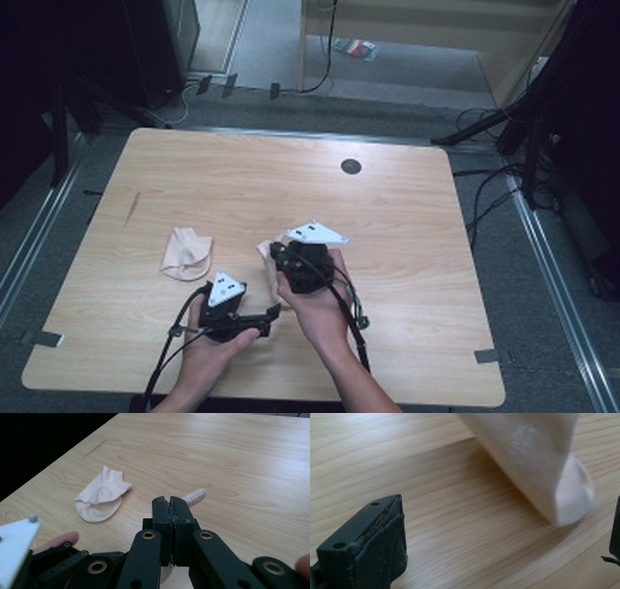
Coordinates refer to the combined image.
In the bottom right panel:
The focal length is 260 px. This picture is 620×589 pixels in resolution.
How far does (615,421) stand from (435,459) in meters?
0.166

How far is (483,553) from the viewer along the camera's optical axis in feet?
0.409

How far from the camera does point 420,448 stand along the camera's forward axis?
0.157m

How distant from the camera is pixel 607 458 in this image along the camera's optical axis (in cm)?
18.5

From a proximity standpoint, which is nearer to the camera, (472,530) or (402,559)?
(402,559)

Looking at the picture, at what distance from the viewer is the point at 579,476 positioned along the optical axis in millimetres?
162

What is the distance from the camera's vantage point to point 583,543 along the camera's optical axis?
5.40 inches

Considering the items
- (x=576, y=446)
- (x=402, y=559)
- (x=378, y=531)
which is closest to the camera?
(x=378, y=531)

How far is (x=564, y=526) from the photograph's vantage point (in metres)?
0.142

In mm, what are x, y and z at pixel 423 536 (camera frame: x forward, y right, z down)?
(125, -19, 17)

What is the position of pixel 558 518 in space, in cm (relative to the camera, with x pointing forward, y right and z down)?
(13.8, 5.1, 0.9)

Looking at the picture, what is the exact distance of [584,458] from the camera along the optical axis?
0.179 meters

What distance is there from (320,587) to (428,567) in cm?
5.6

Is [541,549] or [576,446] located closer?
[541,549]

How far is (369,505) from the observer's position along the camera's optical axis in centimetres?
8.6

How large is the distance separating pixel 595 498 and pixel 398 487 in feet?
0.383
